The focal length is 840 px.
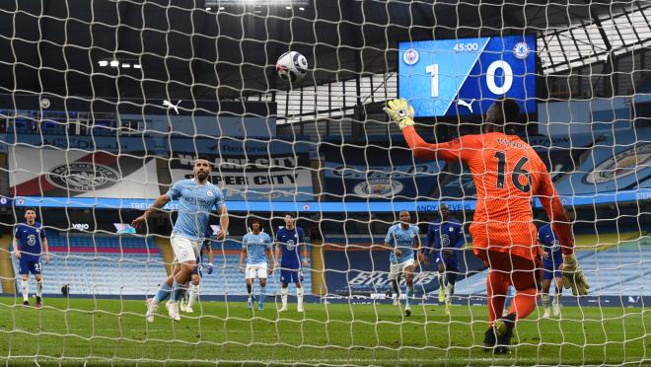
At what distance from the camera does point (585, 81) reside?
31922 millimetres

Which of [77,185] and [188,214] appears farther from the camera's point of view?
[77,185]

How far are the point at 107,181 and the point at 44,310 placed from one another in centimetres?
1651

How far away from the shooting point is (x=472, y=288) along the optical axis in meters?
29.1

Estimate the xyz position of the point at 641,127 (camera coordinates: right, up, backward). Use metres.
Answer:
(11.83, 2.09, -31.61)

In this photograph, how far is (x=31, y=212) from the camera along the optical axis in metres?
15.4

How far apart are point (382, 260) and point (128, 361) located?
85.2 ft

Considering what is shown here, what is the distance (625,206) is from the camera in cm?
3014

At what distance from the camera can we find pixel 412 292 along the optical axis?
1675cm

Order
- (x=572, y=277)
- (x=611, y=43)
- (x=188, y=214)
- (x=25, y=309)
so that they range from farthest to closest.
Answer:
(x=611, y=43)
(x=25, y=309)
(x=188, y=214)
(x=572, y=277)

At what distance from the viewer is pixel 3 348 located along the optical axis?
780 centimetres

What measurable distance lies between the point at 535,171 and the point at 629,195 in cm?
2161

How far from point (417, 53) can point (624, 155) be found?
10968 millimetres

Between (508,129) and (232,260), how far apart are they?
24863 mm

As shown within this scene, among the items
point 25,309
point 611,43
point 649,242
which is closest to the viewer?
point 25,309

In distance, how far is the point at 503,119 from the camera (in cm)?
759

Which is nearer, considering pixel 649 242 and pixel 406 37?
pixel 649 242

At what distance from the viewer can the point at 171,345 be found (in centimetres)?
825

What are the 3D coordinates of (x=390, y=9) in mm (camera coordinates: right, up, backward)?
(2243, 6044, -29328)

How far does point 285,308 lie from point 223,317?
2.19 m

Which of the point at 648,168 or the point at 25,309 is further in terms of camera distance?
the point at 648,168

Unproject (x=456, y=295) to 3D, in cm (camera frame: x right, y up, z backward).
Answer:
(229, -196, -1483)

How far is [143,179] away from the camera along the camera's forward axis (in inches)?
1256
